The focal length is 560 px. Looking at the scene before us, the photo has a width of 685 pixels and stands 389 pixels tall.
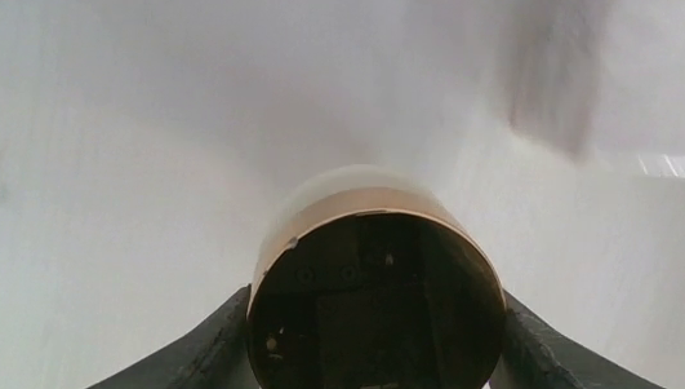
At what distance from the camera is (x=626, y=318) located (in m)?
0.197

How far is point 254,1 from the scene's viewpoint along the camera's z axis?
0.167 meters

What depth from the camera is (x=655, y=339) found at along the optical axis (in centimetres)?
20.0

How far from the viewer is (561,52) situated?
14.6 centimetres

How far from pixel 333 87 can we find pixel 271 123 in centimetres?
2.2

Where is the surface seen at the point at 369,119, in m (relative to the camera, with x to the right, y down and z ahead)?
(0.009, -0.023, 0.176)

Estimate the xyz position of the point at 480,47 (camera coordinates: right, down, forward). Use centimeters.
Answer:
(4.3, -4.5, 17.2)

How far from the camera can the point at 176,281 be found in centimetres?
18.6

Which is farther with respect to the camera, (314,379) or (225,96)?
(225,96)

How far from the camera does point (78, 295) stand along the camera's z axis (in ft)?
0.611

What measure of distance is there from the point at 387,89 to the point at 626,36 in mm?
70

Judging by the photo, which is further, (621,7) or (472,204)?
(472,204)

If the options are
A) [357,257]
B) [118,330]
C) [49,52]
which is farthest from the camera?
[118,330]

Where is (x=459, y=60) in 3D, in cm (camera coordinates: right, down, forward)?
(3.7, -4.1, 17.3)

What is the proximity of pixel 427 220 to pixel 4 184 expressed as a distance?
5.34 inches

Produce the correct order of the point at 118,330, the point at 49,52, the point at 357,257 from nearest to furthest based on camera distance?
the point at 357,257
the point at 49,52
the point at 118,330

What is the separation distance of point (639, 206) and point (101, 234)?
0.593ft

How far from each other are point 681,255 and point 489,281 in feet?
0.391

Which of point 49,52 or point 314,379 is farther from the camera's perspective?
point 49,52

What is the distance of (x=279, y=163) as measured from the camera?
7.02 inches

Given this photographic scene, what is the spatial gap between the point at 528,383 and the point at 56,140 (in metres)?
0.151

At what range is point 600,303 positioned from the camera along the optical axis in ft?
0.640

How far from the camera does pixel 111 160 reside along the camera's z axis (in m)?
0.176
